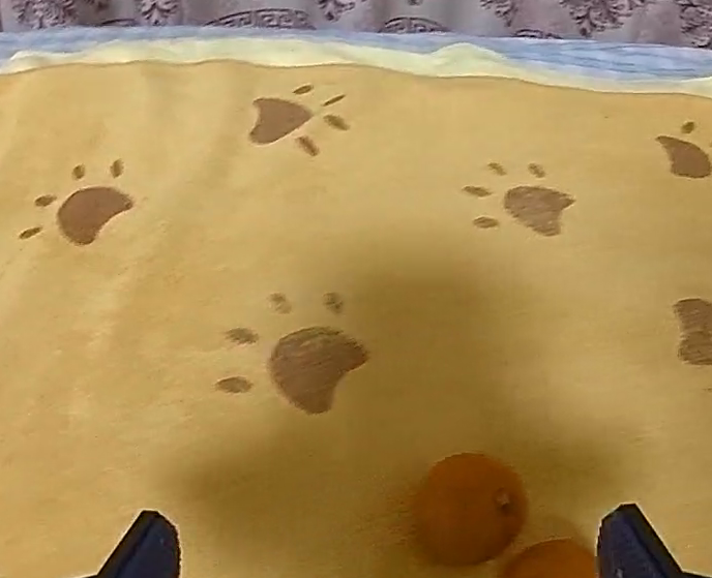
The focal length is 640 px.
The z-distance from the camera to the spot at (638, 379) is 10 in.
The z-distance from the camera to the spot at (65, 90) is 15 in.
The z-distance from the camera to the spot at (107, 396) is 9 in.
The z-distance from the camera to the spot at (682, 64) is 19 in.
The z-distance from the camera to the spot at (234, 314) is 11 in.
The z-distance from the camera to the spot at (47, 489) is 8 in.
